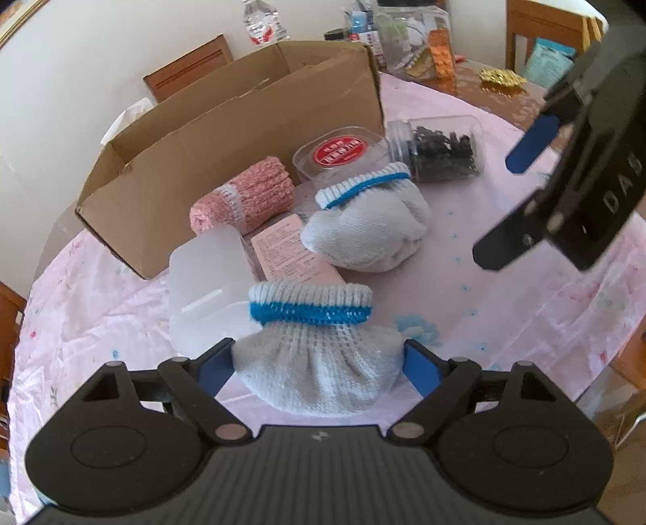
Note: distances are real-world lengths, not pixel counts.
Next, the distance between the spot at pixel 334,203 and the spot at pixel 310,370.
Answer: 4.3in.
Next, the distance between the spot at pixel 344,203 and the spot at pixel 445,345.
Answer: 4.2in.
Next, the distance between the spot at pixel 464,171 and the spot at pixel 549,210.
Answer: 5.8in.
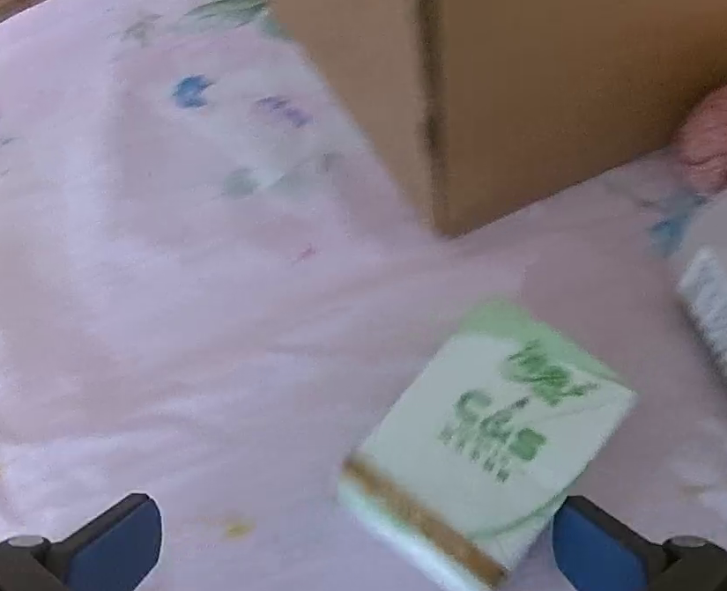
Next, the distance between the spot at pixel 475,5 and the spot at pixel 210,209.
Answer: 4.7in.
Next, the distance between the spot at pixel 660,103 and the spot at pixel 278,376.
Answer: 5.5in.
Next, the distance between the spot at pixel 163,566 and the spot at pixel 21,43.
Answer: 10.5in.
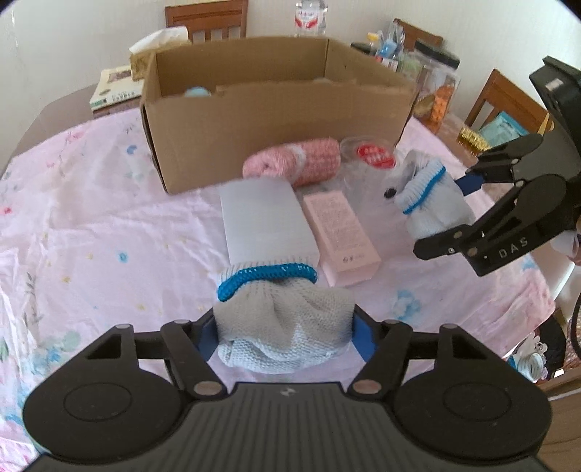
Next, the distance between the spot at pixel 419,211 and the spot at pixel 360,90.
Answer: 5.2in.
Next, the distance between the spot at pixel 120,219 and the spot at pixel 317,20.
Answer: 21.0in.
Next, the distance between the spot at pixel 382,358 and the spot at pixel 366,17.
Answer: 67.2in.
